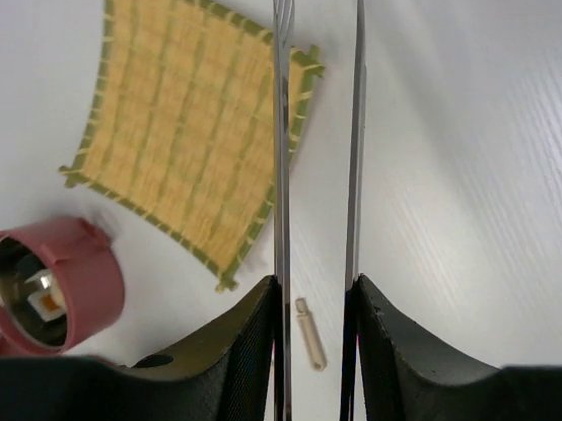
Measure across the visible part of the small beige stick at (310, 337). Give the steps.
Actual span ≈ 7.6 cm
Opposite edges: (298, 297), (321, 371)
Span in pixels = √((321 - 298)² + (371 - 297)²) = 77 px
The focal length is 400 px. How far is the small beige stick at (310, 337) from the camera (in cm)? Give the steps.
Depth = focal length · actual span / span in pixels = 400 · 7.6 / 77 = 39.5 cm
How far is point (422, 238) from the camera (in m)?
0.308
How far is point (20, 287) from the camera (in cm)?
45.5
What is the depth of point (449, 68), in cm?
26.8
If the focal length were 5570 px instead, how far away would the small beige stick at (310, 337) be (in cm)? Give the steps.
Depth = focal length · actual span / span in pixels = 5570 · 7.6 / 77 = 549.8 cm
